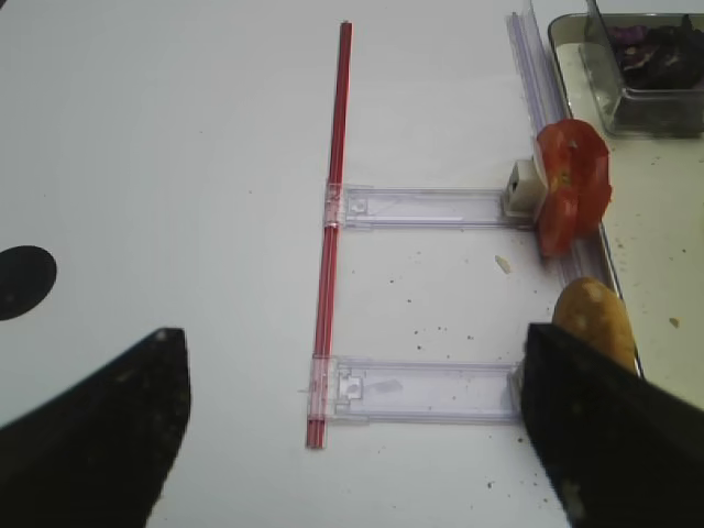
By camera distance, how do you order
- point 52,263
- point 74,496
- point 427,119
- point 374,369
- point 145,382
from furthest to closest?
point 427,119, point 52,263, point 374,369, point 145,382, point 74,496

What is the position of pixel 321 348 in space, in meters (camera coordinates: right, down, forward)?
(-0.019, 0.065, 0.321)

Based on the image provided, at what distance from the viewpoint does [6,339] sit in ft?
1.07

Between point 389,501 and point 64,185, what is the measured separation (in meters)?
0.30

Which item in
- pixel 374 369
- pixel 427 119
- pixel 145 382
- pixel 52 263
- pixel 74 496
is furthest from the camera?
pixel 427 119

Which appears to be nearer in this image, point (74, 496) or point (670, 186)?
point (74, 496)

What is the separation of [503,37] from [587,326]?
302 millimetres

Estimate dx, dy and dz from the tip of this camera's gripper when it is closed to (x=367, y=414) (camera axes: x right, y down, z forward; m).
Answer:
(0.007, 0.070, 0.180)

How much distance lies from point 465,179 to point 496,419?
0.17m

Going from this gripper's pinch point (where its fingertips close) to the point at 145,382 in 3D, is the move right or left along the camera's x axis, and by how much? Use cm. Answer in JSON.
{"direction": "left", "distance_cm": 3.8}

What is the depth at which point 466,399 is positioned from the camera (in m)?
0.30

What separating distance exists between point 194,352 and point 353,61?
0.891 feet

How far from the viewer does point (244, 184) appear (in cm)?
38.4

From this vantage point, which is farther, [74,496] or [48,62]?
[48,62]

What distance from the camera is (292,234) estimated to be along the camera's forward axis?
1.188 ft

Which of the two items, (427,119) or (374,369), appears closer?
(374,369)

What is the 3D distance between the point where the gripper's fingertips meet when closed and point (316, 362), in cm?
20.0

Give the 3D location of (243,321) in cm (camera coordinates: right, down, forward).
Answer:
(-6.7, 5.1, 33.0)

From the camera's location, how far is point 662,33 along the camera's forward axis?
0.42 m

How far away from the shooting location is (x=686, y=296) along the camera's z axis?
333 mm

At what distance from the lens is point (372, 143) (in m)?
0.41

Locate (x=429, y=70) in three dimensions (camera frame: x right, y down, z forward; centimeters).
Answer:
(6.3, -13.9, 44.5)

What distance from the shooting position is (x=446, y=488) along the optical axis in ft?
0.92

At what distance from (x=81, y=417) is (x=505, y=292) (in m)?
0.29

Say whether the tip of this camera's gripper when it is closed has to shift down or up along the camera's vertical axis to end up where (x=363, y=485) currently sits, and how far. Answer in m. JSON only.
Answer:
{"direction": "down", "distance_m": 0.100}

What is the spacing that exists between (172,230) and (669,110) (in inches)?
13.98

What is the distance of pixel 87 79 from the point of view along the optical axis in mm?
443
